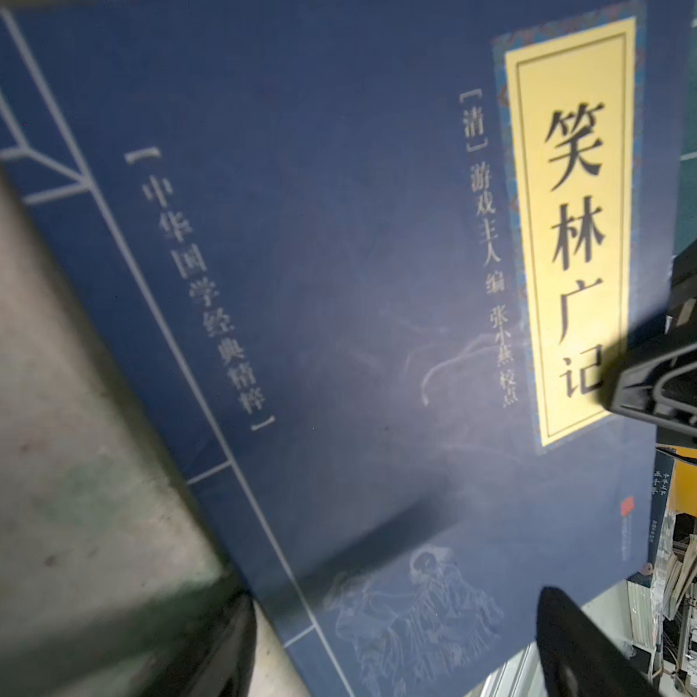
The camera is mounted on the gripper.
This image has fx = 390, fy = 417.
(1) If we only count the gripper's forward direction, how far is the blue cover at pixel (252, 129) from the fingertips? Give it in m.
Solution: Around 0.011 m forward.
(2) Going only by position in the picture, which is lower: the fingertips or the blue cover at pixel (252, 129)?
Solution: The fingertips are lower in the picture.
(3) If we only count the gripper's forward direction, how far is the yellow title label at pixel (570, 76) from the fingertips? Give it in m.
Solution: Around 0.032 m forward.
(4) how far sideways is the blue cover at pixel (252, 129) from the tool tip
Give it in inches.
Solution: It comes to 0.9 in left.
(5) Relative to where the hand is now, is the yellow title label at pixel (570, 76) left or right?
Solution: It's right for the yellow title label at pixel (570, 76).
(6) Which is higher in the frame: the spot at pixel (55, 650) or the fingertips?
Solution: In the frame, the fingertips appear higher than the spot at pixel (55, 650).
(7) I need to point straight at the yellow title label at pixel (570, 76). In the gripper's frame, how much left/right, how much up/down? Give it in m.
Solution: To center the yellow title label at pixel (570, 76) on the tool axis, the gripper moves 0.036 m right and 0.103 m up.
